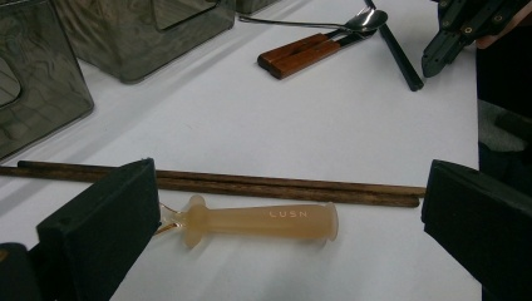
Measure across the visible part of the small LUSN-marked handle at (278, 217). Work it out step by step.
Physical span ≈ 8.0 cm
Endpoints: (183, 222), (336, 215)
Span in the image = √((336 - 183)² + (222 - 215)²) = 153 px
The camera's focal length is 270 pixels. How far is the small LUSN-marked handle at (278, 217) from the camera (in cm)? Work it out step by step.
Depth = focal length · physical span / span in the image = 270 · 8.0 / 153 = 14.1 cm
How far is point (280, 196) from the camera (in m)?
0.168
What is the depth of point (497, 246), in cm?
6.4
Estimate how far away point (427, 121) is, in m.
0.242
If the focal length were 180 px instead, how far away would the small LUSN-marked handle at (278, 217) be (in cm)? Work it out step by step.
Depth = focal length · physical span / span in the image = 180 · 8.0 / 153 = 9.4 cm
